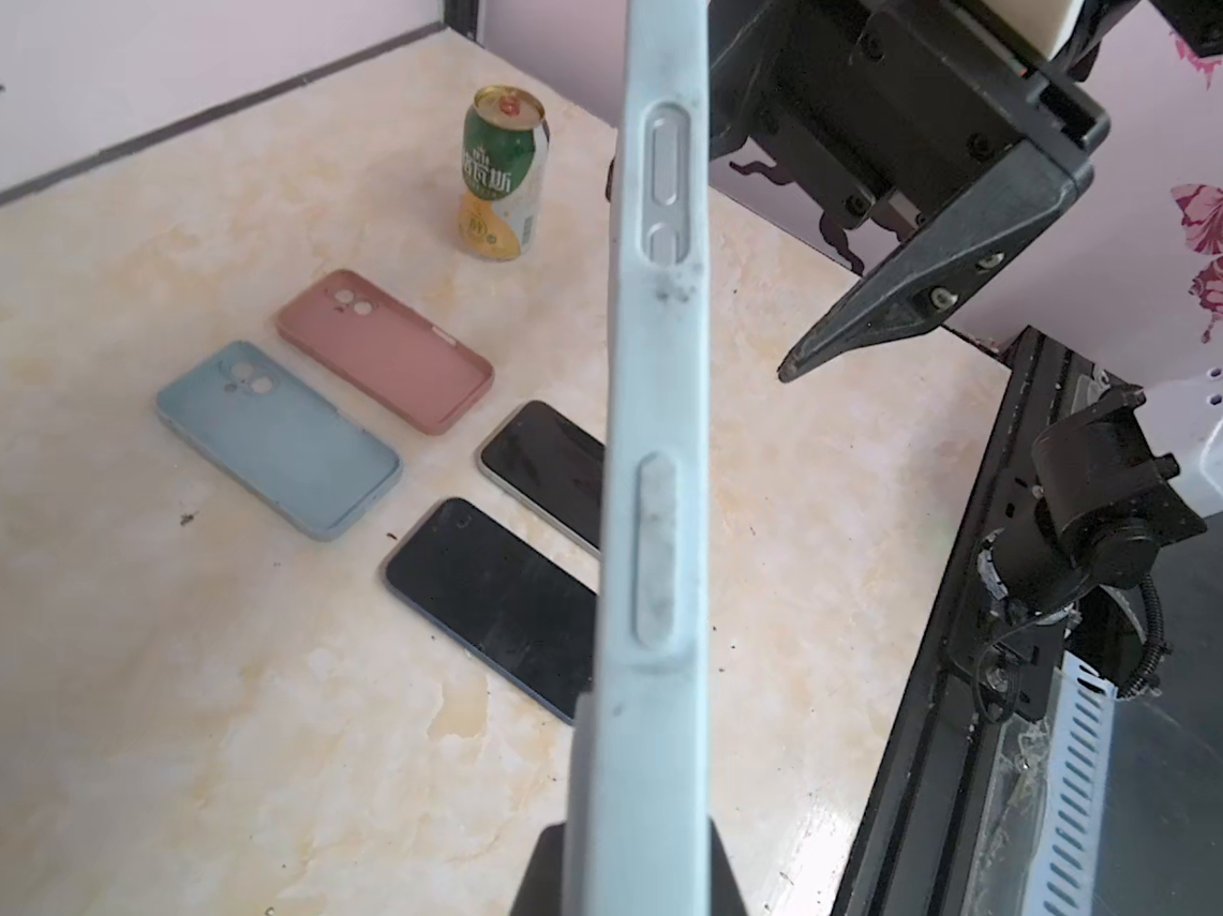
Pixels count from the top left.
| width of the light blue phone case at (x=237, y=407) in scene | 2.9 inches |
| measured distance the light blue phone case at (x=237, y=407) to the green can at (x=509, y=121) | 10.6 inches |
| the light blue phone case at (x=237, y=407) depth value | 18.5 inches |
